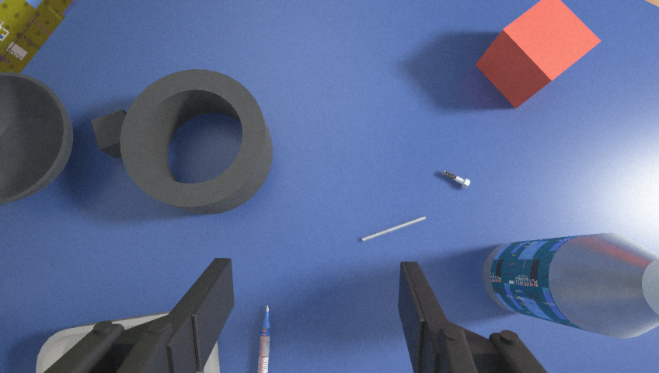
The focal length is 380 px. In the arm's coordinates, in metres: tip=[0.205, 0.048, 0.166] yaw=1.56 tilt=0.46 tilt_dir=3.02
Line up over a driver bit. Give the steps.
Driver bit: pixel (393, 228)
Spot straight below the gripper: (318, 271)
Gap right in the picture ≈ 0.065 m
Gap up in the picture ≈ 0.038 m
Picture right, in the arm's axes = (cos(yaw), sin(yaw)) = (cos(1.56), sin(1.56)) = (0.011, 1.000)
Picture up, in the arm's axes = (-sin(yaw), cos(yaw)) = (-1.000, 0.011)
Move = gap right × picture right + gap up × picture up = 0.065 × (0.011, 1.000) + 0.038 × (-1.000, 0.011) = (-0.037, 0.065) m
Goal = tip + move = (0.205, 0.048) + (-0.037, 0.065) = (0.168, 0.113) m
Length of the move = √((-0.037)² + 0.065²) = 0.075 m
Already lined up (within 0.02 m)? 0.075 ≥ 0.02, so no
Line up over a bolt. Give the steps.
Bolt: pixel (458, 179)
Spot straight below the gripper: (318, 271)
Gap right in the picture ≈ 0.121 m
Gap up in the picture ≈ 0.081 m
Picture right, in the arm's axes = (cos(yaw), sin(yaw)) = (cos(1.56), sin(1.56)) = (0.011, 1.000)
Picture up, in the arm's axes = (-sin(yaw), cos(yaw)) = (-1.000, 0.011)
Move = gap right × picture right + gap up × picture up = 0.121 × (0.011, 1.000) + 0.081 × (-1.000, 0.011) = (-0.080, 0.122) m
Goal = tip + move = (0.205, 0.048) + (-0.080, 0.122) = (0.125, 0.170) m
Length of the move = √((-0.080)² + 0.122²) = 0.146 m
Already lined up (within 0.02 m)? 0.146 ≥ 0.02, so no
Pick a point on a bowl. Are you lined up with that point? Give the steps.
Bowl: pixel (30, 136)
Spot straight below the gripper: (318, 271)
Gap right in the picture ≈ -0.256 m
Gap up in the picture ≈ 0.114 m
Picture right, in the arm's axes = (cos(yaw), sin(yaw)) = (cos(1.56), sin(1.56)) = (0.011, 1.000)
Picture up, in the arm's axes = (-sin(yaw), cos(yaw)) = (-1.000, 0.011)
Move = gap right × picture right + gap up × picture up = -0.256 × (0.011, 1.000) + 0.114 × (-1.000, 0.011) = (-0.117, -0.255) m
Goal = tip + move = (0.205, 0.048) + (-0.117, -0.255) = (0.088, -0.207) m
Length of the move = √((-0.117)² + (-0.255)²) = 0.281 m
Lined up (within 0.02 m)? 0.281 ≥ 0.02, so no
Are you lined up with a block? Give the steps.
Block: pixel (535, 50)
Spot straight below the gripper: (318, 271)
Gap right in the picture ≈ 0.171 m
Gap up in the picture ≈ 0.178 m
Picture right, in the arm's axes = (cos(yaw), sin(yaw)) = (cos(1.56), sin(1.56)) = (0.011, 1.000)
Picture up, in the arm's axes = (-sin(yaw), cos(yaw)) = (-1.000, 0.011)
Move = gap right × picture right + gap up × picture up = 0.171 × (0.011, 1.000) + 0.178 × (-1.000, 0.011) = (-0.176, 0.173) m
Goal = tip + move = (0.205, 0.048) + (-0.176, 0.173) = (0.029, 0.221) m
Length of the move = √((-0.176)² + 0.173²) = 0.247 m
Lined up (within 0.02 m)? 0.247 ≥ 0.02, so no
